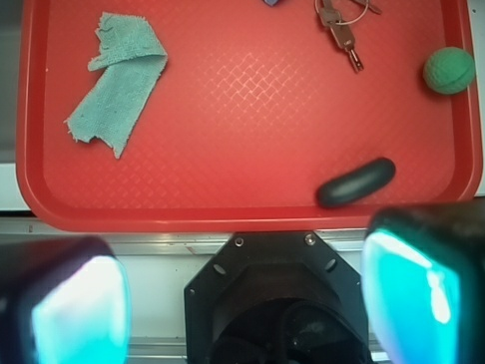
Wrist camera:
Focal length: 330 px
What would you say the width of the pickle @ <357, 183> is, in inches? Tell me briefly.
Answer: A gripper closing on the pickle @ <357, 183> needs an opening of about 1.0 inches.
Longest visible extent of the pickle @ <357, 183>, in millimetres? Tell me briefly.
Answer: The true length of the pickle @ <357, 183>, not its pixel size, is 76 millimetres.
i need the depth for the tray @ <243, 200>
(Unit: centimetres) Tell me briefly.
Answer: The estimated depth of the tray @ <243, 200> from the camera is 30.1 centimetres.
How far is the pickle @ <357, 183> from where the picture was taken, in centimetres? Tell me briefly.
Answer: The camera sees the pickle @ <357, 183> at a depth of 28.1 centimetres.
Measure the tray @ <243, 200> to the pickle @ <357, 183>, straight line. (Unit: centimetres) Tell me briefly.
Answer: The actual distance between the tray @ <243, 200> and the pickle @ <357, 183> is close to 10.1 centimetres.
